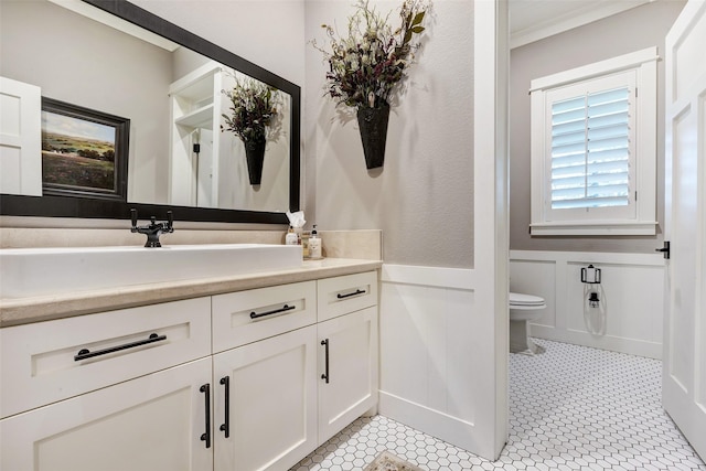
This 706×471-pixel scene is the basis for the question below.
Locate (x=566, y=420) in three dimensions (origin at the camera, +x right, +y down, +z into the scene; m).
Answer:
(1.07, 0.93, 1.65)

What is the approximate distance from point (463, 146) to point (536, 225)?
6.23ft

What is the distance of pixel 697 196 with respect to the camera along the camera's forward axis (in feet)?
4.52

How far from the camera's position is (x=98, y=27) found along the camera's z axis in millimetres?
1237

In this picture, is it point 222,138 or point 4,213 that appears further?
point 222,138

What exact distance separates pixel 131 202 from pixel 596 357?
3.14m

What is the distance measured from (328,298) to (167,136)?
3.21ft

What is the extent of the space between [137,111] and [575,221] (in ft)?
10.2

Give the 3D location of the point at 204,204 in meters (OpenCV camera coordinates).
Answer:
(-0.70, -0.15, 1.55)

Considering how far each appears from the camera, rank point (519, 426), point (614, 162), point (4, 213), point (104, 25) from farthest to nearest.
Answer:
1. point (614, 162)
2. point (519, 426)
3. point (104, 25)
4. point (4, 213)

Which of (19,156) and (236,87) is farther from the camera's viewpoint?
(236,87)

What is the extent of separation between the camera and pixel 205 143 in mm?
1562

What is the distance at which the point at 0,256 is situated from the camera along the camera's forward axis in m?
0.69

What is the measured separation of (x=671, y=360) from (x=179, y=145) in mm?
2577

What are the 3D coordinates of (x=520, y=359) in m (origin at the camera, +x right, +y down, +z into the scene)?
(1.24, 0.92, 2.45)

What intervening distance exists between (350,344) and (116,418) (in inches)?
36.0

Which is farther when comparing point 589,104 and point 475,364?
point 589,104

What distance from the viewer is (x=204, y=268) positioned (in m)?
1.04

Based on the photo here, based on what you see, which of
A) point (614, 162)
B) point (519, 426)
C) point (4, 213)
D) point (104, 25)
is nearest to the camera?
point (4, 213)

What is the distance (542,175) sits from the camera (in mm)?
2908

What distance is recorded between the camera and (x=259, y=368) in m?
1.13

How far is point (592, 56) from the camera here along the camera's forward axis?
2691 mm

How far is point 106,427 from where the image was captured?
0.80 meters
